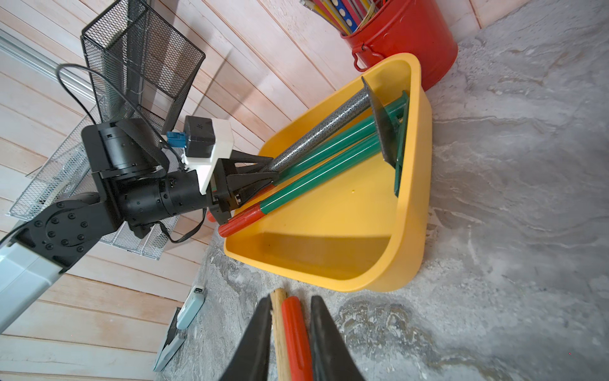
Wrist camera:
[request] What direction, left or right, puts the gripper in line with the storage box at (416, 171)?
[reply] Right.
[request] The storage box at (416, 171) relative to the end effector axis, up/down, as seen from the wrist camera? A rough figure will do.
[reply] 2 centimetres up.
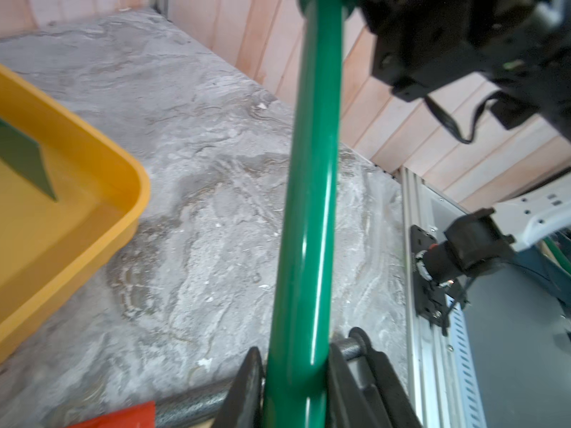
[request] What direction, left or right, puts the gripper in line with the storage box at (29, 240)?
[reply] Left.
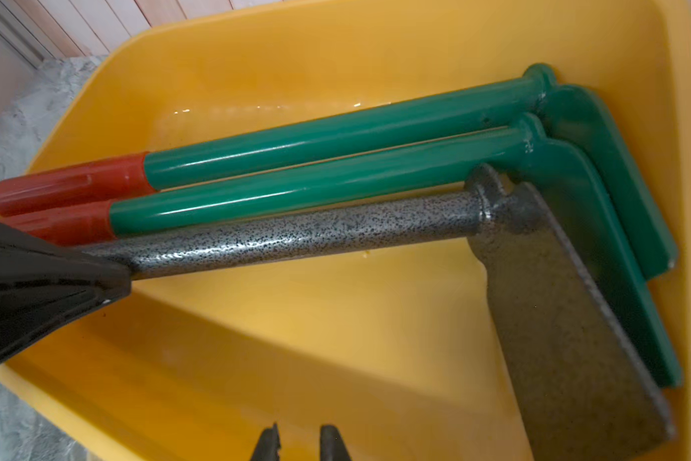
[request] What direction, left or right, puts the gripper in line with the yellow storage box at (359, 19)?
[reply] Right.
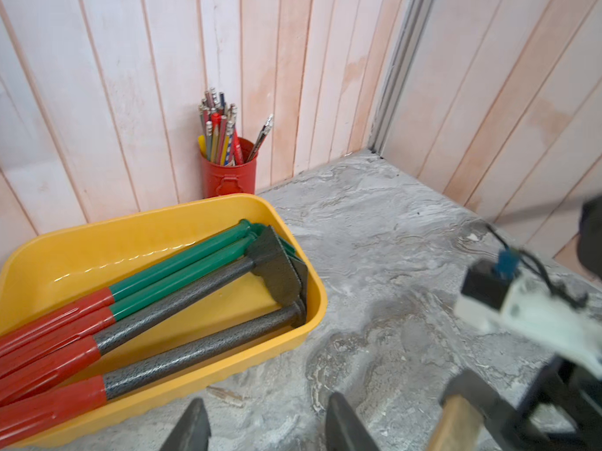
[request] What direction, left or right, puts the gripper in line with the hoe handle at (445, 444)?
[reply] Right.
